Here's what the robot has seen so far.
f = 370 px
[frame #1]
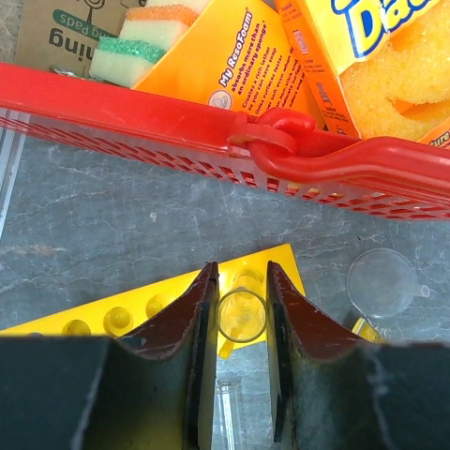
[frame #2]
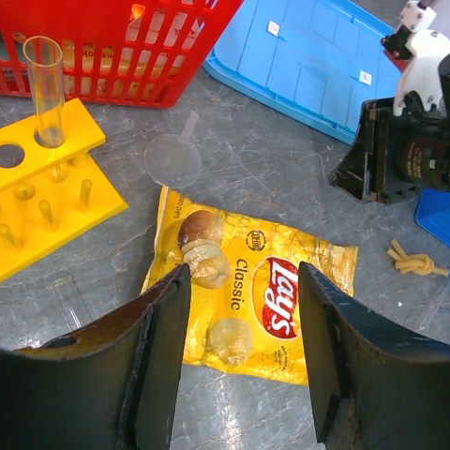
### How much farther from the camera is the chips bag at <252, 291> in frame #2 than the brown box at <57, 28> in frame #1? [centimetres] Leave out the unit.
17.9

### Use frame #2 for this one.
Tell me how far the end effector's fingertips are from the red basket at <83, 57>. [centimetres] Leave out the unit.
26.5

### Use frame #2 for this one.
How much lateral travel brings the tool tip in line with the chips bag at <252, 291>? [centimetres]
right by 0.7

